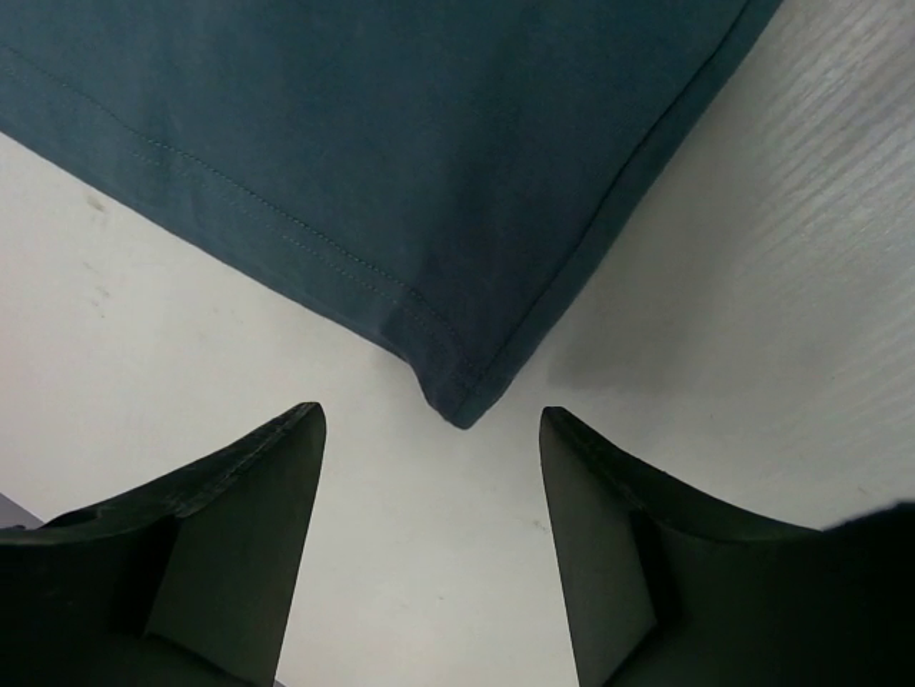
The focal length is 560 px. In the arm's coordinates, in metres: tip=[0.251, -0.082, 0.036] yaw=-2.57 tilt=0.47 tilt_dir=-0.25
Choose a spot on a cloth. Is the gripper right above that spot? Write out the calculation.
Cloth: pixel (423, 168)
Going straight down, the gripper lands at: (452, 382)
Gap right in the image ≈ -0.008 m
Gap up in the image ≈ 0.060 m
Image right, in the arm's axes = (cos(yaw), sin(yaw)) = (cos(-2.57), sin(-2.57)) = (-0.841, -0.541)
Image up, in the arm's axes = (-sin(yaw), cos(yaw)) = (0.541, -0.841)
Move = gap right · image right + gap up · image up = -0.008 · (-0.841, -0.541) + 0.060 · (0.541, -0.841) = (0.039, -0.046) m
New position = tip + move = (0.251, -0.082) + (0.039, -0.046) = (0.290, -0.128) m
Distance to move = √(0.039² + (-0.046)²) = 0.060 m
Lined up (within 0.02 m)? 0.060 ≥ 0.02, so no
